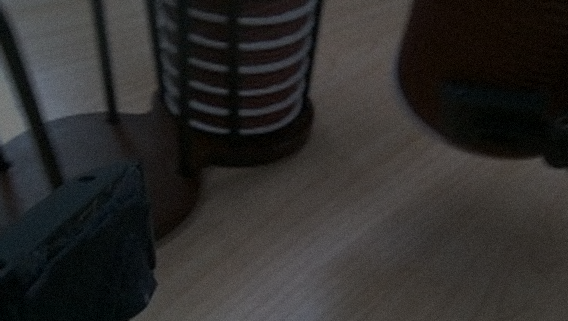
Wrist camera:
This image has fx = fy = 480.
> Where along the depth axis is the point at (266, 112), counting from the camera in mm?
about 286 millimeters
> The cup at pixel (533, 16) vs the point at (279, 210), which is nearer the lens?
the cup at pixel (533, 16)
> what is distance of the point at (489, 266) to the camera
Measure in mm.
about 251 millimeters
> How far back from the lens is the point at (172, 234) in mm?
about 251 millimeters
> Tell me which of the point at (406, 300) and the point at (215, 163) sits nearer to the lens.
the point at (406, 300)
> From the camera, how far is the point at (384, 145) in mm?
about 326 millimeters
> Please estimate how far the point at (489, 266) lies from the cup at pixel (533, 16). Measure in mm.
about 144 millimeters
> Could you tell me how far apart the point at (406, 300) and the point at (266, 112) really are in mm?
about 131 millimeters
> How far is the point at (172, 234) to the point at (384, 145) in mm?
about 153 millimeters
